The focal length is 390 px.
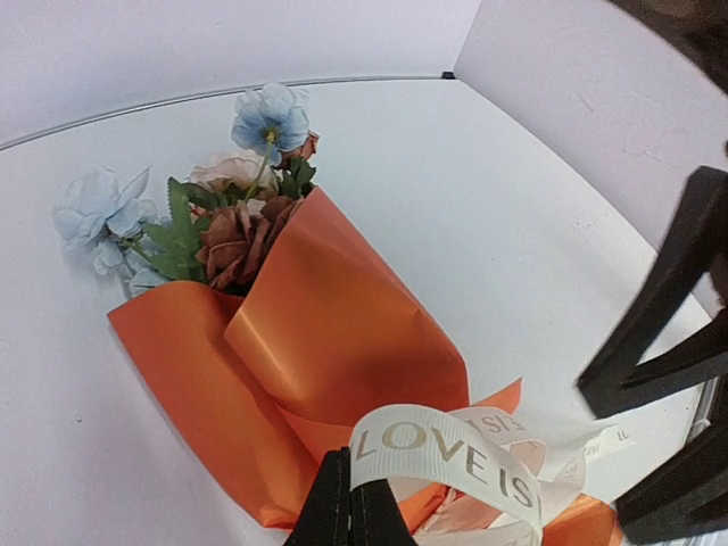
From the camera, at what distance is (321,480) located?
7.5 centimetres

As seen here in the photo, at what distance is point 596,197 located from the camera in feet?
1.86

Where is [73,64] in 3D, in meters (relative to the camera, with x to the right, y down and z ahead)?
(-0.351, -0.252, 0.349)

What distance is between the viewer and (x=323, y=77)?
61.1cm

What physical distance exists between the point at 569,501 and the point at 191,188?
0.31 metres

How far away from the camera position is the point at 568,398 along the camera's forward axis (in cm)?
30.0

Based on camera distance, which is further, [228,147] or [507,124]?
[507,124]

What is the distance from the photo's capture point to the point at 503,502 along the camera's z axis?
0.07 m

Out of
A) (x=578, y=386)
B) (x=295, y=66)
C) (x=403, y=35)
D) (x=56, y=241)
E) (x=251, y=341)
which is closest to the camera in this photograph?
(x=578, y=386)

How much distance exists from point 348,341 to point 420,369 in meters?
0.04

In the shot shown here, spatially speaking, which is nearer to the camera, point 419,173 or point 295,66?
point 419,173

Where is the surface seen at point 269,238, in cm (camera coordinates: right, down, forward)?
(-4.5, -1.5, 20.1)

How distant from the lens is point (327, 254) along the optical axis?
7.61 inches

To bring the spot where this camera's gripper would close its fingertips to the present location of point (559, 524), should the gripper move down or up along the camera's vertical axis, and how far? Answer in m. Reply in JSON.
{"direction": "down", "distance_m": 0.095}

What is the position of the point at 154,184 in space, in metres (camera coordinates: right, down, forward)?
(-0.201, -0.082, 0.349)

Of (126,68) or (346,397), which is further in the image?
(126,68)

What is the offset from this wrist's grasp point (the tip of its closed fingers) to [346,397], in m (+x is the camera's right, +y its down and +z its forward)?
(-0.004, 0.006, 0.069)

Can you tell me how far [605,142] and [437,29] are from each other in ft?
1.27

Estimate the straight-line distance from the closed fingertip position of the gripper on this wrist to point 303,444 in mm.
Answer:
73

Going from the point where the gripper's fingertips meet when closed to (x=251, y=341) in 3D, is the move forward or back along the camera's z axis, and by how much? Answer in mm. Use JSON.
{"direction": "forward", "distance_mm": 57}

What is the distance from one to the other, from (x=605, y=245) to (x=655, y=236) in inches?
6.77

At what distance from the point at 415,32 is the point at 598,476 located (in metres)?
0.74

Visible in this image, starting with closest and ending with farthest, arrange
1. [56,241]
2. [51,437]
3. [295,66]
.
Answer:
[51,437] < [56,241] < [295,66]

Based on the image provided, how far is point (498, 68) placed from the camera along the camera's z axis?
0.69m

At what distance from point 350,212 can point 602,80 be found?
530 millimetres

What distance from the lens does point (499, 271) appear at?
38.4 centimetres

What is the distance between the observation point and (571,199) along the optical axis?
1.743 ft
